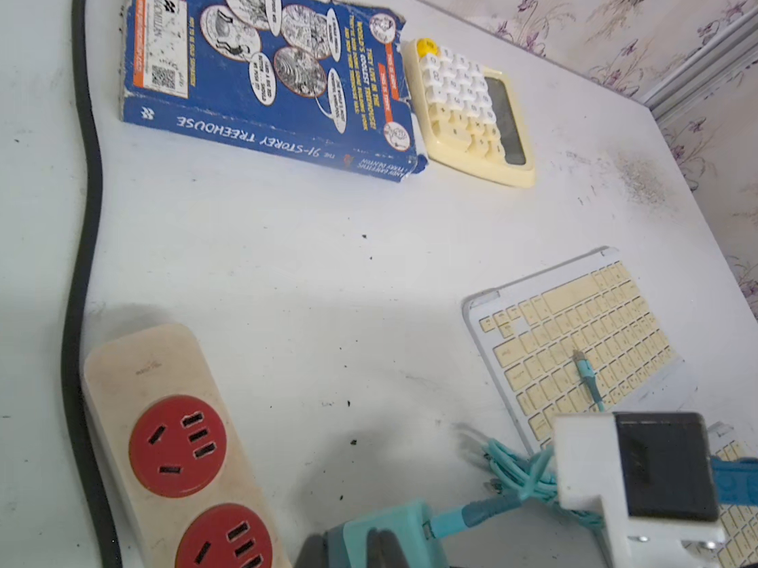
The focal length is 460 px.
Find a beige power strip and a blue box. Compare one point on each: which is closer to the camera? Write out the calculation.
Beige power strip: pixel (200, 514), depth ≈ 17.5 cm
Blue box: pixel (259, 64), depth ≈ 28.9 cm
Depths: 17.5 < 28.9
Answer: beige power strip
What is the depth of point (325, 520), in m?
0.22
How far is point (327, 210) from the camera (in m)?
0.30
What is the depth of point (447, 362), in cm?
30.2
